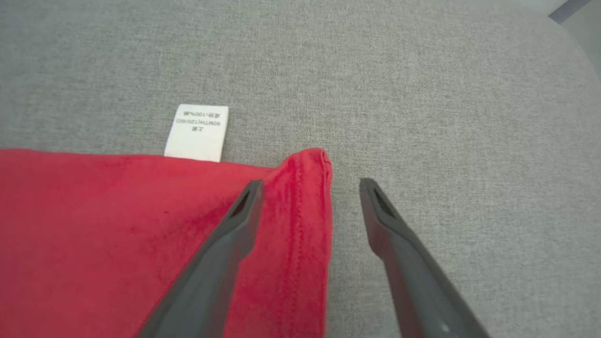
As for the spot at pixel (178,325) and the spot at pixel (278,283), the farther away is the spot at pixel (278,283).
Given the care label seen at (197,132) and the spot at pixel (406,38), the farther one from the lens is the spot at pixel (406,38).
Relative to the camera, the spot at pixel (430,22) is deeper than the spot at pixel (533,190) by two centimetres.
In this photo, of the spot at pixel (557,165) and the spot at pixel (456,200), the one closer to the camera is the spot at pixel (456,200).
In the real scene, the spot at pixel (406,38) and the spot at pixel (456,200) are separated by eleven centimetres, point to point.
